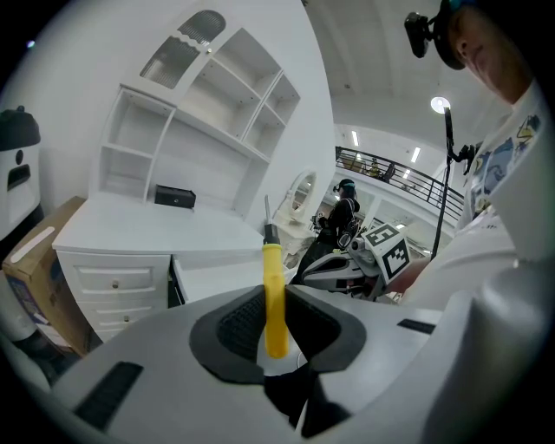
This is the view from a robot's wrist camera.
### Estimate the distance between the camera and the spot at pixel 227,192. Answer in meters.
1.07 m

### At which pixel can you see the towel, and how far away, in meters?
no towel in view

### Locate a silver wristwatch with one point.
not in the image

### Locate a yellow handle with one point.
272,295

